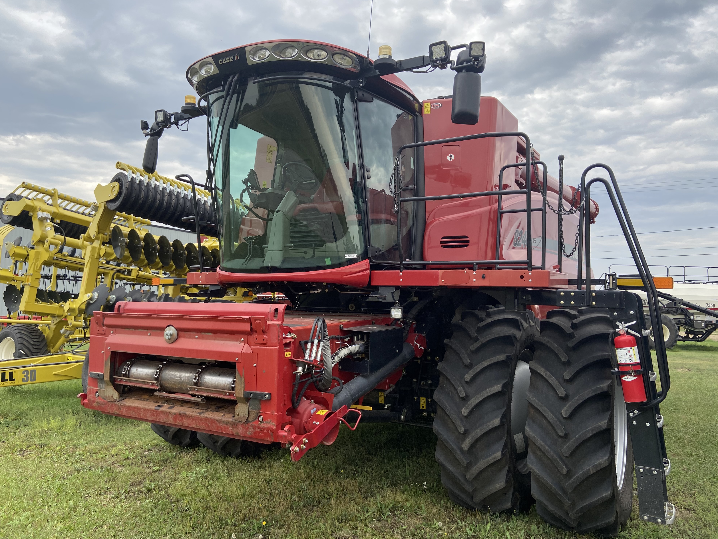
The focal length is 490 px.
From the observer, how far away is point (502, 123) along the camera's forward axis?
486 cm

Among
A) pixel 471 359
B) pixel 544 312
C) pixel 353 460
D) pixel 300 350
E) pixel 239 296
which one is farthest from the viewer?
pixel 239 296

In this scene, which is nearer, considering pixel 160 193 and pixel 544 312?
pixel 544 312

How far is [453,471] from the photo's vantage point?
3298mm

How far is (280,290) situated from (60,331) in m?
4.71

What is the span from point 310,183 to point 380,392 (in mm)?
1742

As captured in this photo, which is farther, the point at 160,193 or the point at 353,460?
the point at 160,193

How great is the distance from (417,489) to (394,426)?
1.84 m

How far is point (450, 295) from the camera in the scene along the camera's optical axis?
170 inches

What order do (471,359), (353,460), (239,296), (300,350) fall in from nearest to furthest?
1. (300,350)
2. (471,359)
3. (353,460)
4. (239,296)

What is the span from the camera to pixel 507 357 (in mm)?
3322

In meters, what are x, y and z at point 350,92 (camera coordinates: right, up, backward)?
(-0.06, 1.34, -3.73)

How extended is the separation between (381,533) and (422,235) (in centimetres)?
240

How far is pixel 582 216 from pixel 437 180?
1314 millimetres

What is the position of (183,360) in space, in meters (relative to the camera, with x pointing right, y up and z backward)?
(-1.08, -0.56, -3.03)

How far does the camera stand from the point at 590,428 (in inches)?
119

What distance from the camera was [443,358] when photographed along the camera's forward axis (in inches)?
140

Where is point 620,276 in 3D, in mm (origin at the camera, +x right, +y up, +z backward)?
(2624, -68, -4955)

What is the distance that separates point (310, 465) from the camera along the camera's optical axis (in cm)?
425

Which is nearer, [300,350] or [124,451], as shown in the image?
[300,350]

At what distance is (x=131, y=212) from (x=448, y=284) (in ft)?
17.7

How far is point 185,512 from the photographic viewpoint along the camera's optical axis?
3.36 m

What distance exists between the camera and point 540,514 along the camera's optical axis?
317cm
